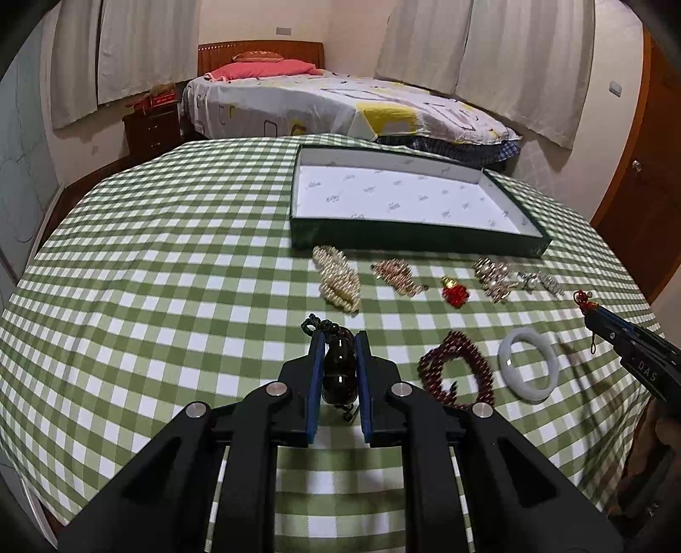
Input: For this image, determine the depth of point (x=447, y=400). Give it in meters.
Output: About 0.146 m.
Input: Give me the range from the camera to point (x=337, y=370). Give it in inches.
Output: Approximately 4.3 in.
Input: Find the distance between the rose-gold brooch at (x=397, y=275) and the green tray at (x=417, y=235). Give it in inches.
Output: My estimate is 1.9 in.
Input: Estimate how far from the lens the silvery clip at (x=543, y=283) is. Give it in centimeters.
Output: Around 25.0 cm.
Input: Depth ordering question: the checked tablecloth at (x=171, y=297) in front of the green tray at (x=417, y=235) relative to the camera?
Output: yes
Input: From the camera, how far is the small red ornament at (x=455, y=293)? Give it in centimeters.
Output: Depth: 21.3 cm.
